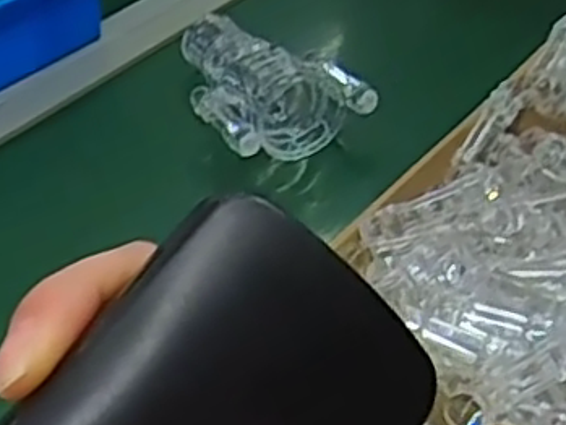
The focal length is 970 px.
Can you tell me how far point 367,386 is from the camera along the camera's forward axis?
17.0 centimetres

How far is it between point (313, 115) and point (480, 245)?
0.22 m

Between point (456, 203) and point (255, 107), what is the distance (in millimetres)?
206

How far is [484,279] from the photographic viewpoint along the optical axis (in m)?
0.56

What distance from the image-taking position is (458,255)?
57.8 centimetres

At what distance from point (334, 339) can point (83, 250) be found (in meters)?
0.71

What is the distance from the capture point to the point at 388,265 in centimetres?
60.5

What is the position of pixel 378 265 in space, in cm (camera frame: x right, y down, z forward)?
(5.8, 3.2, 60.4)

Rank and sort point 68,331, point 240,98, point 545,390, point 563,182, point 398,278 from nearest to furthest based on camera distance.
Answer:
point 68,331 < point 545,390 < point 398,278 < point 563,182 < point 240,98

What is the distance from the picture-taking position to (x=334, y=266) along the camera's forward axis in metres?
0.17

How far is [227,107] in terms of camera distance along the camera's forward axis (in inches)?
31.26

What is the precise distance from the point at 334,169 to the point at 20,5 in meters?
0.32

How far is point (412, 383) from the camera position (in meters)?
0.18

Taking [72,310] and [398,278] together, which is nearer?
[72,310]

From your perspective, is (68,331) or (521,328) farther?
(521,328)

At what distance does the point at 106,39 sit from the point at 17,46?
9.9cm

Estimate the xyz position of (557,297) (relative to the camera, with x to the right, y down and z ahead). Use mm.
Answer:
(157, 49, 572)

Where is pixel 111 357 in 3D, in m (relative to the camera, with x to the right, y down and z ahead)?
(-0.028, 0.023, 0.156)

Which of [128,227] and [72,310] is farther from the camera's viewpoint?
[128,227]

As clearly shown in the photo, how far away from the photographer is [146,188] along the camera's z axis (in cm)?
86.5

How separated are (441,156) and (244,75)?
0.20 m

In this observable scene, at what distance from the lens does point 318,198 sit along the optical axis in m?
0.84

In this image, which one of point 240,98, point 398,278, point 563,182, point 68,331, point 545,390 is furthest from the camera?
point 240,98
